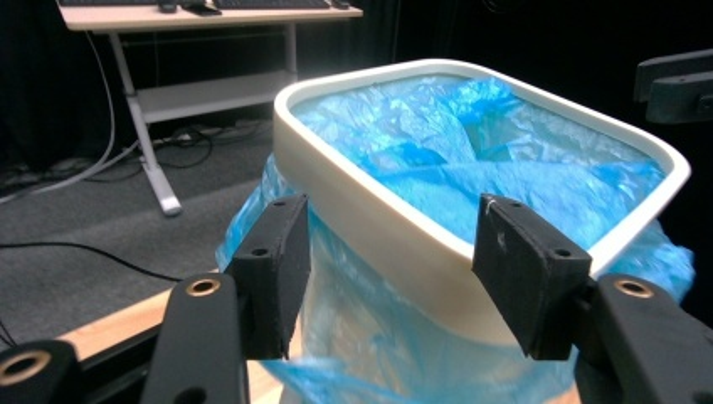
At what distance from the camera does pixel (345,42) appear? Tell me briefly.
Looking through the camera, pixel (345,42) is about 2.003 m away.
0.16 m: is pixel (535,106) farther than that from the camera? True or false?
True.
Pixel (140,137) or pixel (84,342): which one is nearer the camera? Tell me briefly.
Depth-wise, of pixel (140,137) and pixel (84,342), the nearer is pixel (84,342).
Compute the depth of pixel (279,110) in camera coordinates. Tell me briefly.
Pixel (279,110) lies at roughly 0.174 m from the camera.
What's the camera depth reading for pixel (132,302)? Tell me briefly.
In this image, the depth of pixel (132,302) is roughly 1.153 m.
